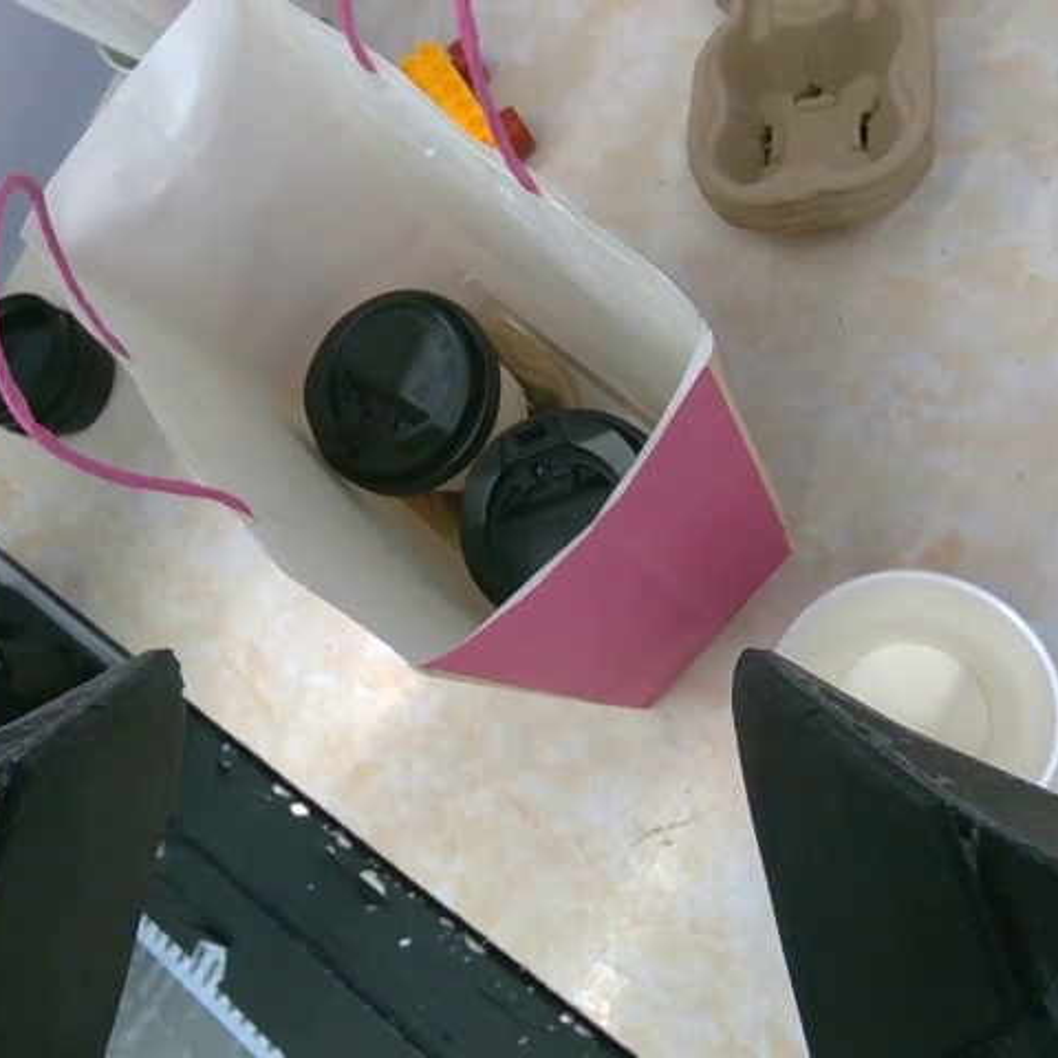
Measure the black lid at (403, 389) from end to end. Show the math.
True size ≈ 8.7 cm
Edges: (357, 484), (448, 301)
Apparent size = √((448 - 357)² + (484 - 301)²) = 204 px
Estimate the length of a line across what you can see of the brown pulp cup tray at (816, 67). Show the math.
True size ≈ 10.4 cm
Edges: (691, 116), (931, 116)
Apparent size = 931 - 691 = 240 px
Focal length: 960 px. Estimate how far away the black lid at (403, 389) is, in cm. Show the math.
Depth = focal length × true size / apparent size = 960 × 8.7 / 204 = 40.9 cm
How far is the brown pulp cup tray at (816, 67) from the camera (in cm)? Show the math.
Depth = focal length × true size / apparent size = 960 × 10.4 / 240 = 41.6 cm
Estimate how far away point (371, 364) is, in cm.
41.1
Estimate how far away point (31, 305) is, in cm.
63.4
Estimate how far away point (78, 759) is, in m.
0.107
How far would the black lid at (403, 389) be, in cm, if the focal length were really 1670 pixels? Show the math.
Depth = focal length × true size / apparent size = 1670 × 8.7 / 204 = 71.2 cm
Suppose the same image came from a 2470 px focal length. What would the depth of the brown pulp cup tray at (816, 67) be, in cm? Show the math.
Depth = focal length × true size / apparent size = 2470 × 10.4 / 240 = 107.0 cm
